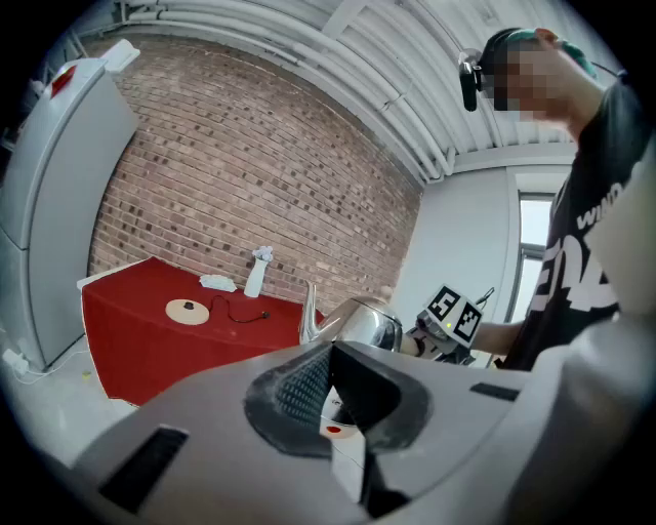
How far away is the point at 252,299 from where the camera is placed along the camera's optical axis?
0.864 m

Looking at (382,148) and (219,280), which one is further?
(382,148)

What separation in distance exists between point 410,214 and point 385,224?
50.9cm

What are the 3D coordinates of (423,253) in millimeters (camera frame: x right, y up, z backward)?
(1123, 97, -1654)

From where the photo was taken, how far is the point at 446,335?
0.197 metres

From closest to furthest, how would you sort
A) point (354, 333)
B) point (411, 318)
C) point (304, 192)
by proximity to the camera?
point (354, 333)
point (304, 192)
point (411, 318)

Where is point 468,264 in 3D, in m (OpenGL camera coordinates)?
(1.417, -0.021, -1.247)

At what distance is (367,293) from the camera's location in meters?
1.559

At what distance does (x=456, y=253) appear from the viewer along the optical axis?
1.371 metres

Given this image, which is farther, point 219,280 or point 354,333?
point 219,280

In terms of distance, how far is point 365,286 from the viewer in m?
1.527

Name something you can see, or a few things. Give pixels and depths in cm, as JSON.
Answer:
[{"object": "kettle", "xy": [365, 326], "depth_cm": 19.4}]

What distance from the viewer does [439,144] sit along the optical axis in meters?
1.401

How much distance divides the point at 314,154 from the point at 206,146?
78.2cm

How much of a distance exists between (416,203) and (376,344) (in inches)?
84.58

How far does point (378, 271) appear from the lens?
5.222ft

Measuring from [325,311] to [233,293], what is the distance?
780mm

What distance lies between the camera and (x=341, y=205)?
1.268 m
